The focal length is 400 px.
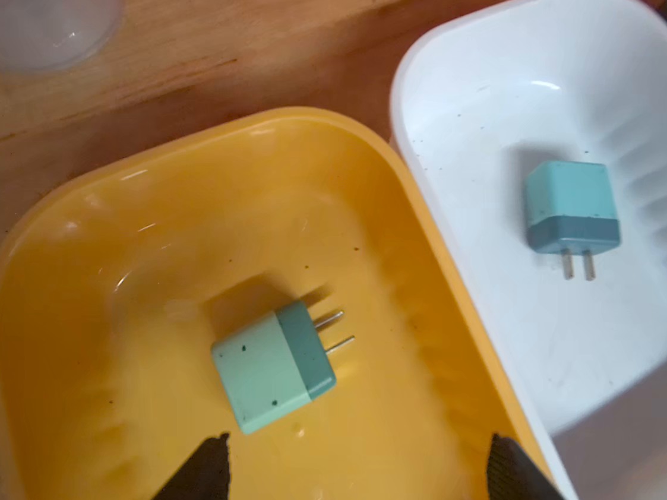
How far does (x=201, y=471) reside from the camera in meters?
0.085

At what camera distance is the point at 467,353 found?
162 millimetres

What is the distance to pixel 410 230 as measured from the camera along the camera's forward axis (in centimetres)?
16.9

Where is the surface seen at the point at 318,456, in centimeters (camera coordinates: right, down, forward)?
(-0.6, 9.3, 20.0)

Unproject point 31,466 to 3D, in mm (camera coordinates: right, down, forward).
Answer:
(-97, 65, 138)

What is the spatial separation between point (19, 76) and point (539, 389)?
32.8 cm

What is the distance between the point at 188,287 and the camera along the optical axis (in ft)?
0.685

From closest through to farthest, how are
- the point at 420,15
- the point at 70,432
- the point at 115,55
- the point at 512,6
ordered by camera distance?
the point at 70,432, the point at 512,6, the point at 115,55, the point at 420,15

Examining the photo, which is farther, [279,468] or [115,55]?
[115,55]

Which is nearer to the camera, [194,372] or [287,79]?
[194,372]

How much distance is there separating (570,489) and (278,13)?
0.274m

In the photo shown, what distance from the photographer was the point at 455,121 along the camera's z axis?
9.40 inches

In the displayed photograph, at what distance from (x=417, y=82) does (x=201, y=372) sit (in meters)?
0.172

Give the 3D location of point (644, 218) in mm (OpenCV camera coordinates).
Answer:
(190, -18, 234)

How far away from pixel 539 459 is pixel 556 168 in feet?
0.460

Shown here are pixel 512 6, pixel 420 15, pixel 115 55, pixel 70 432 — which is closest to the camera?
pixel 70 432

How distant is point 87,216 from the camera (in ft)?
0.534

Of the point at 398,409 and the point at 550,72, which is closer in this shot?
the point at 398,409

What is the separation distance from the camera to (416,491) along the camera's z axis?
0.653ft

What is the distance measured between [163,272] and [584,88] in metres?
0.266

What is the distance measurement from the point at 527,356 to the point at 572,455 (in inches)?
1.98

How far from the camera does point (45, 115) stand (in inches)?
8.83

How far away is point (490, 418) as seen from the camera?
16.3 cm
